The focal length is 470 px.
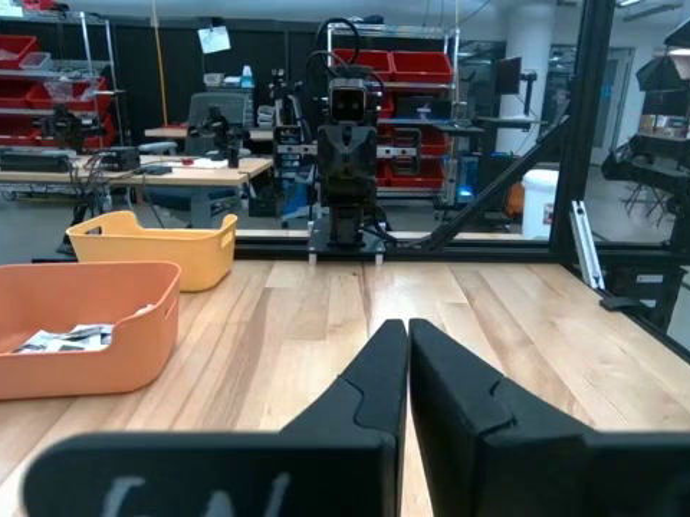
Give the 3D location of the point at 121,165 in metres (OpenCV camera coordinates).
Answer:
(-0.996, -0.414, 2.124)

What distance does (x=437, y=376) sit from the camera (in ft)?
0.254

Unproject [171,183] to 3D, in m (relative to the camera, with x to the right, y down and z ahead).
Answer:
(-0.727, -0.317, 1.997)

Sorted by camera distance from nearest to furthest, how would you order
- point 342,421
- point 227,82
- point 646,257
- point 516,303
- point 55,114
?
point 342,421 < point 516,303 < point 646,257 < point 55,114 < point 227,82

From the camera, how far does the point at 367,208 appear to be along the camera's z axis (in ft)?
2.498

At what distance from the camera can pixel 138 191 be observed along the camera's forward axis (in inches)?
95.33

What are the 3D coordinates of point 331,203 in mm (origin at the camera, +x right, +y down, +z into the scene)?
(-21, -88, 750)

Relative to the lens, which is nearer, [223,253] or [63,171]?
[223,253]

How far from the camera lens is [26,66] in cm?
370.5

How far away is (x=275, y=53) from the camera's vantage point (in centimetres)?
440.4

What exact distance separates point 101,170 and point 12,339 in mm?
1810

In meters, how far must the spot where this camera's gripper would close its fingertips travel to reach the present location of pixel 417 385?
0.018

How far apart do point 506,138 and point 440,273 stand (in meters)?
3.551

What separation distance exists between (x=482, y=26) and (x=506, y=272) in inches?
170.70

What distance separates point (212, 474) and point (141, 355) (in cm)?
41.3

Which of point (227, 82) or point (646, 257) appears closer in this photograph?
point (646, 257)

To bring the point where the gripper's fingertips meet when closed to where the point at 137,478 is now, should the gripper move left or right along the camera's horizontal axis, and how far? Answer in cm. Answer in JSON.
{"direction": "left", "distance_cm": 3.1}

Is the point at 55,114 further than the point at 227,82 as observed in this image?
No

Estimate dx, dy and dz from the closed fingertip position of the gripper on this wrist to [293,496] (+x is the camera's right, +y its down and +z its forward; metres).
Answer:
(-0.019, -0.003, -0.074)

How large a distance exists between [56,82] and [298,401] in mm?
4338

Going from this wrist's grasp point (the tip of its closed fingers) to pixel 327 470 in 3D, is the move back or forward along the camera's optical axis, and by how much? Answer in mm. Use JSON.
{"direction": "back", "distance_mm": 74}

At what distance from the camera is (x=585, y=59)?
26.33 inches

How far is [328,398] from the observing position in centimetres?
6.8

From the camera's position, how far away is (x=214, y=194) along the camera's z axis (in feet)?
8.013

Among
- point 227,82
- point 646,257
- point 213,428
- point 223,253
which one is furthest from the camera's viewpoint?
point 227,82

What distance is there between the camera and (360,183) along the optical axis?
2.338 ft

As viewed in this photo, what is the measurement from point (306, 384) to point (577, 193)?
55.1 centimetres
